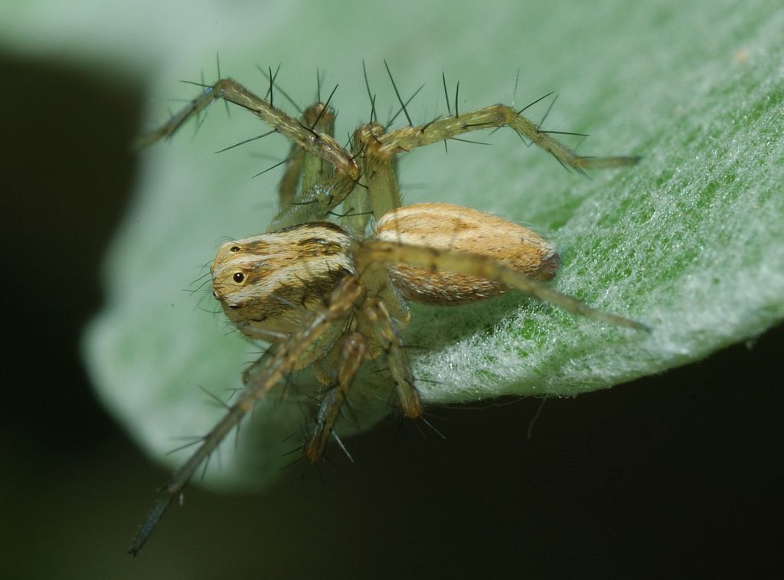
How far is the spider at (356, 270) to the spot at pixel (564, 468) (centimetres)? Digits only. 0.7
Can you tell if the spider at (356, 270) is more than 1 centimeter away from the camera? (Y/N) Y
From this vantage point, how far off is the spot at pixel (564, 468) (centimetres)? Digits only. 2.7
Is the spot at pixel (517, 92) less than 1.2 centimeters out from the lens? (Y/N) N
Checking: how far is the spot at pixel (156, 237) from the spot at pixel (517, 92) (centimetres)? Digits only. 1.0
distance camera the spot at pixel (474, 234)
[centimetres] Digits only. 2.4
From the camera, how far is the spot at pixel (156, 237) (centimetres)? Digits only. 3.2
